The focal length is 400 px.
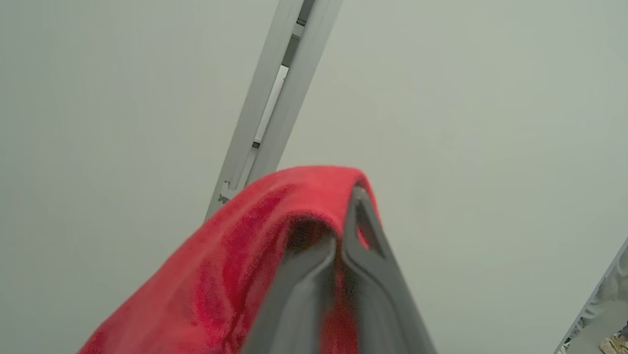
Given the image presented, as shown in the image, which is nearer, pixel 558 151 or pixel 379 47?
pixel 379 47

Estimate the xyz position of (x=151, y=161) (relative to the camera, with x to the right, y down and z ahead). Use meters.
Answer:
(-0.231, -0.022, 0.573)

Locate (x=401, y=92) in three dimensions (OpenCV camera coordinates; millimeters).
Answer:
(141, -136, 637)

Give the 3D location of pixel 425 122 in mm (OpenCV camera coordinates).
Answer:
(190, -92, 671)

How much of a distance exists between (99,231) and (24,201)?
102mm

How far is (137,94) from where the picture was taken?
0.53 metres

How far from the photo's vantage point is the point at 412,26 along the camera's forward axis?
0.60 meters

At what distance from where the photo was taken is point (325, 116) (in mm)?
618

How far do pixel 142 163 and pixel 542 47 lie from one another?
68.4cm

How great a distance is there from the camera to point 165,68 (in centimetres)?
53.1

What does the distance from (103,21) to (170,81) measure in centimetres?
10.6

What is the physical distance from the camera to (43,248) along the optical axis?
1.878 ft

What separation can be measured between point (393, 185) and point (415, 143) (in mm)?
82

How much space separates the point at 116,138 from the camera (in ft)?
1.79

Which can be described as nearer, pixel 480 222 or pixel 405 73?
pixel 405 73

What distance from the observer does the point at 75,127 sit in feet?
1.72

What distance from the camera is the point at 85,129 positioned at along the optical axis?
1.739 feet

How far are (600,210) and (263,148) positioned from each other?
31.37 inches

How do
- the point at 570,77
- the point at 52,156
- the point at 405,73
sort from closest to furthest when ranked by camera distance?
the point at 52,156 → the point at 405,73 → the point at 570,77

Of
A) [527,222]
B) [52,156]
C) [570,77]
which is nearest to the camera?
[52,156]

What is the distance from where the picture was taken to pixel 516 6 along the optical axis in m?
0.63

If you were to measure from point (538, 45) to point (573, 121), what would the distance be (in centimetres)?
19.2

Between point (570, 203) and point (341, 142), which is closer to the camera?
point (341, 142)
